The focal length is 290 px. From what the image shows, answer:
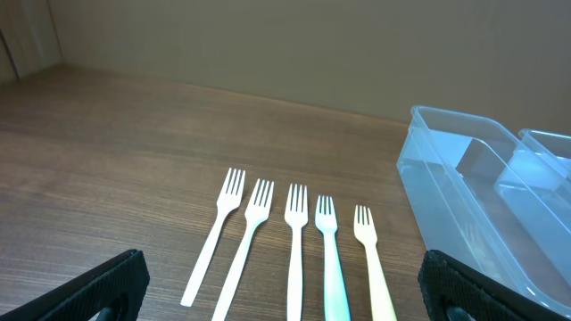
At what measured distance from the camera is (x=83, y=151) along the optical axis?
389 mm

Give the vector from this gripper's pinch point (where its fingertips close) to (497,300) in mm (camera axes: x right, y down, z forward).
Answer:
(47, -3, -33)

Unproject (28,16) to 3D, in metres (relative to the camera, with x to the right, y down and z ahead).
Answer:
(-0.476, -0.269, 0.532)

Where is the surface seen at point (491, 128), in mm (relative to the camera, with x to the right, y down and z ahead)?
(301, -48, 421)

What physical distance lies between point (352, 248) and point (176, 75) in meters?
0.516

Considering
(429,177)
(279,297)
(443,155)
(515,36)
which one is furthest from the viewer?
(515,36)

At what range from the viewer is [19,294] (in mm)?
230

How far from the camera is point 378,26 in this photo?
52.2cm

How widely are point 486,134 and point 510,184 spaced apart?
0.081 meters

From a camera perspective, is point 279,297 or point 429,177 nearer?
point 279,297

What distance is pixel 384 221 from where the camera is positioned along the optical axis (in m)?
0.360

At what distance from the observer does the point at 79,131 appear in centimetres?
42.5

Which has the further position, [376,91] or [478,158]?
[376,91]

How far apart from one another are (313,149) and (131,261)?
0.403 meters

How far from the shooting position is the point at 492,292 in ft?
0.214

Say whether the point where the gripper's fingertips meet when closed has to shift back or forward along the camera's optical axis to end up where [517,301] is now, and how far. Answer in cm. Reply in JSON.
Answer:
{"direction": "back", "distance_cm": 3.4}

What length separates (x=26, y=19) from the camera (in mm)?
526

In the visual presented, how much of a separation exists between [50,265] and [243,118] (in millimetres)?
350

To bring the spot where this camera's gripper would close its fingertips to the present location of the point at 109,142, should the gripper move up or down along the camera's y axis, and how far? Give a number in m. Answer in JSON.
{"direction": "up", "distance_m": 0.061}

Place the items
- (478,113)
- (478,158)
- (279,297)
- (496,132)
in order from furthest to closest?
(478,113) → (478,158) → (496,132) → (279,297)

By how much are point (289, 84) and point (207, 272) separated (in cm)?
43.3

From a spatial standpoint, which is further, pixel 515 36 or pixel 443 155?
pixel 515 36

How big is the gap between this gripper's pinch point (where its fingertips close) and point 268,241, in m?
0.220

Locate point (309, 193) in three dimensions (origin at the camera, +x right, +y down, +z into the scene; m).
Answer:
(0.030, 0.043, 0.383)

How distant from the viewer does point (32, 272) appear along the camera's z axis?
0.804 ft

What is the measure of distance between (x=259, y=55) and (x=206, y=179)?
31.2 cm

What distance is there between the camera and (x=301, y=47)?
1.833 feet
